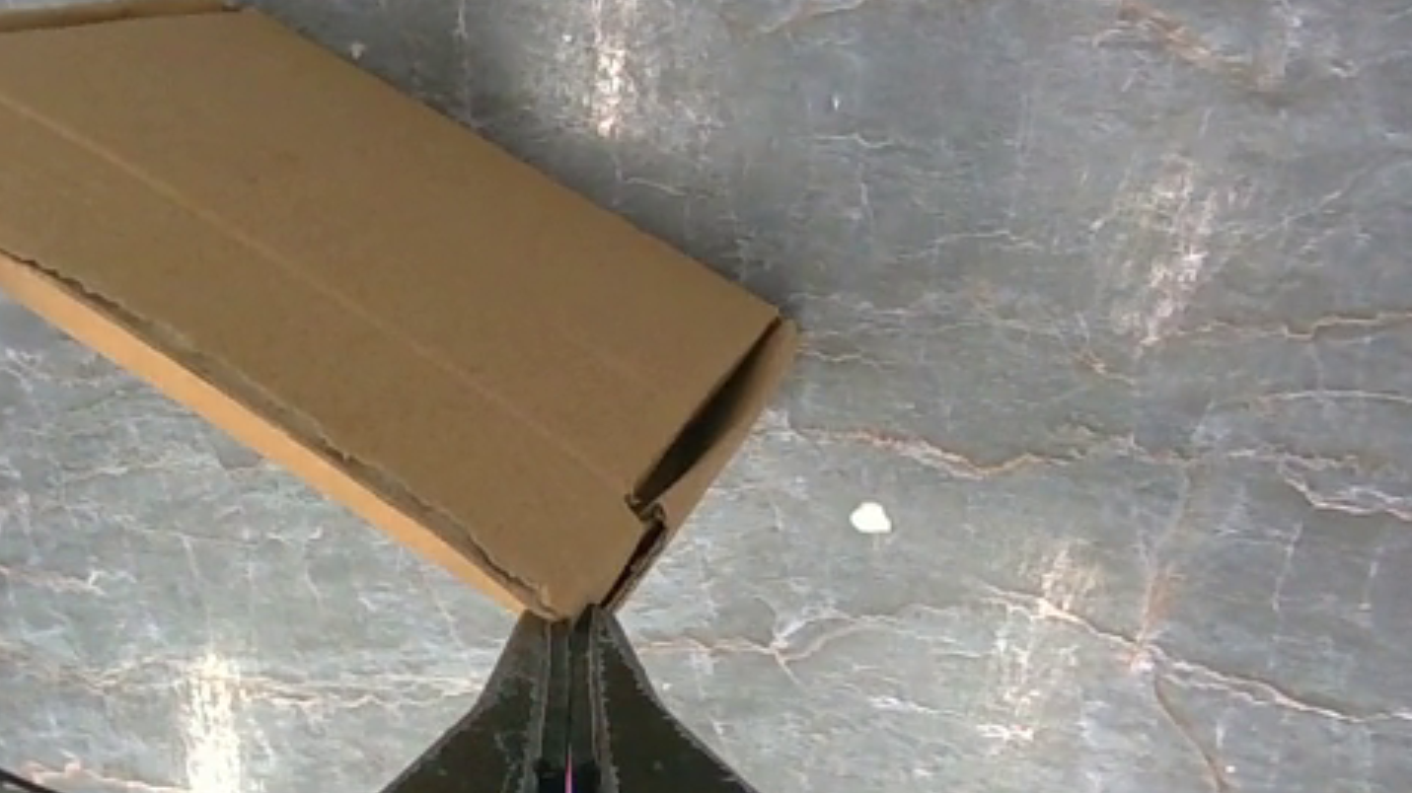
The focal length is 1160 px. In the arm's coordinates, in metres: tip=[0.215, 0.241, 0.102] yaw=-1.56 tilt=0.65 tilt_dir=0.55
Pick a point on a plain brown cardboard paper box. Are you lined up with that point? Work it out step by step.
Plain brown cardboard paper box: at (427, 329)
Spot straight below the gripper: (731, 444)
Error right in the picture ≈ -0.028 m
Error up in the picture ≈ 0.035 m
Picture right, in the arm's axes = (cos(yaw), sin(yaw)) = (cos(-1.56), sin(-1.56)) = (0.011, -1.000)
Picture up, in the arm's axes = (-sin(yaw), cos(yaw)) = (1.000, 0.011)
Move = error right × picture right + error up × picture up = -0.028 × (0.011, -1.000) + 0.035 × (1.000, 0.011) = (0.035, 0.028) m
Target = tip + move = (0.215, 0.241) + (0.035, 0.028) = (0.250, 0.269) m
Length of the move = √(0.035² + 0.028²) = 0.045 m
Lined up (within 0.02 m)? 0.045 ≥ 0.02, so no
